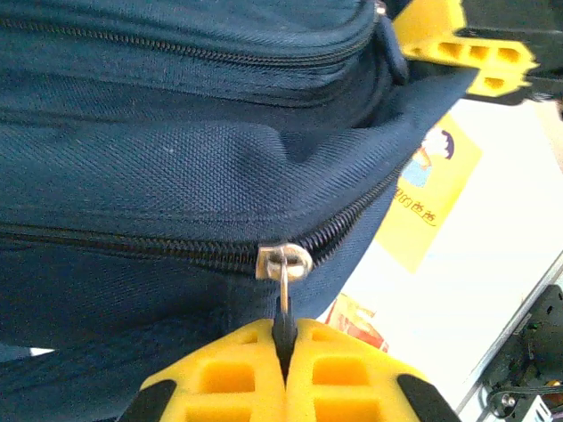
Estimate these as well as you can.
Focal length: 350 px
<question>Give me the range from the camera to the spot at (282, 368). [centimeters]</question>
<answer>7.0 centimetres.</answer>
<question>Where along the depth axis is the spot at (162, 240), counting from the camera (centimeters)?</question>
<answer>9.3 centimetres.</answer>
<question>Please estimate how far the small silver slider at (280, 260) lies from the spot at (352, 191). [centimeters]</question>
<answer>2.7 centimetres.</answer>
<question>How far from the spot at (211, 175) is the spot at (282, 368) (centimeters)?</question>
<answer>5.1 centimetres.</answer>
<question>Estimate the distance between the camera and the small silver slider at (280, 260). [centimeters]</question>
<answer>8.7 centimetres.</answer>
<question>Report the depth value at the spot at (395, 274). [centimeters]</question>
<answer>35.8 centimetres.</answer>
